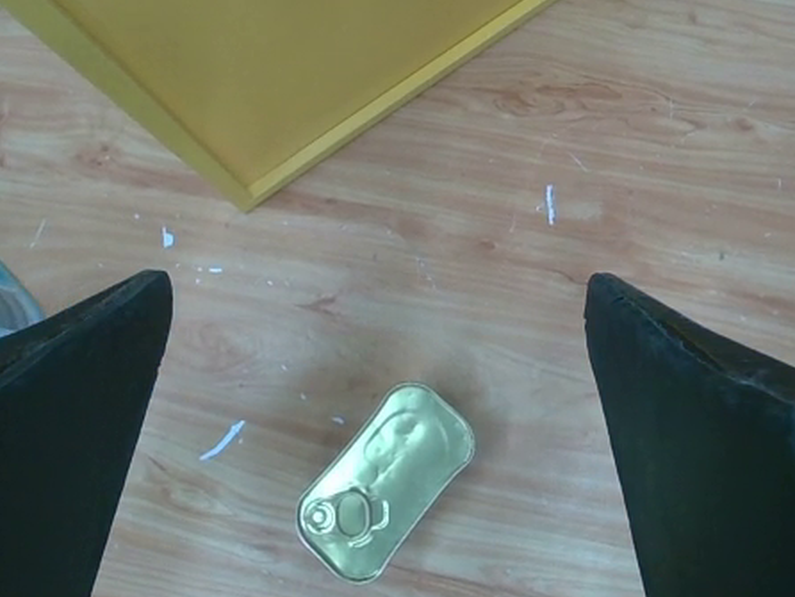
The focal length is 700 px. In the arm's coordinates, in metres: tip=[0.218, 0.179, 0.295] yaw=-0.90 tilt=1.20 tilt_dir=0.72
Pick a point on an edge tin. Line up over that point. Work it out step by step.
Edge tin: pixel (364, 505)
Where the gripper would land: (449, 387)
Offset right in the picture ≈ -0.042 m
Offset up in the picture ≈ -0.062 m
Picture right, in the arm's axes = (cos(yaw), sin(yaw)) = (cos(-0.90), sin(-0.90)) = (0.622, -0.783)
Picture up, in the arm's axes = (-sin(yaw), cos(yaw)) = (0.783, 0.622)
Move = offset right · picture right + offset up · picture up = -0.042 · (0.622, -0.783) + (-0.062) · (0.783, 0.622) = (-0.075, -0.006) m
Goal = tip + move = (0.218, 0.179) + (-0.075, -0.006) = (0.143, 0.173) m
Length of the move = √((-0.075)² + (-0.006)²) = 0.075 m
Already lined up (within 0.02 m)? 0.075 ≥ 0.02, so no
